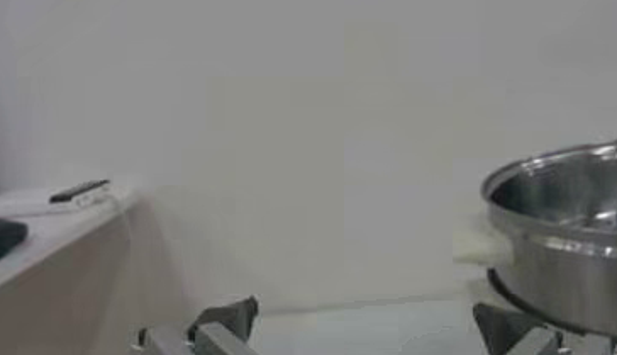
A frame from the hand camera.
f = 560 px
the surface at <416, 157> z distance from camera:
29.0in
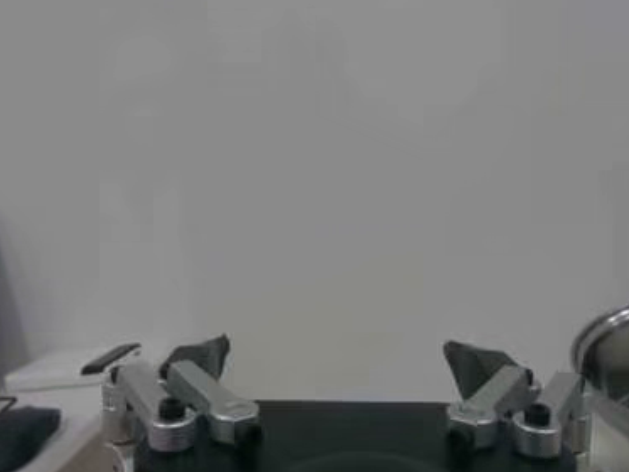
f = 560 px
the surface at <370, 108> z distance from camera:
26.4in
